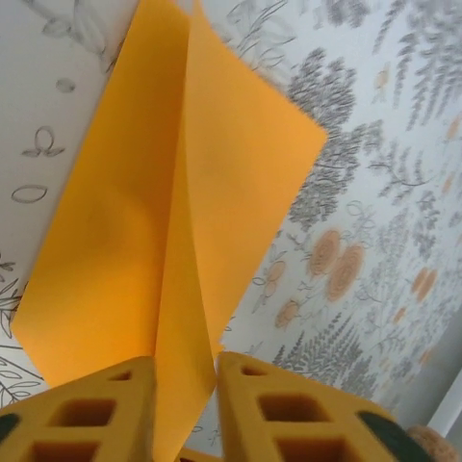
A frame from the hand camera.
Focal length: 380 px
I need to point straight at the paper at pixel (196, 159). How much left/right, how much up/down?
Right 0.1 inches / up 1.6 inches.
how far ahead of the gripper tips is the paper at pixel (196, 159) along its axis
2.0 inches.
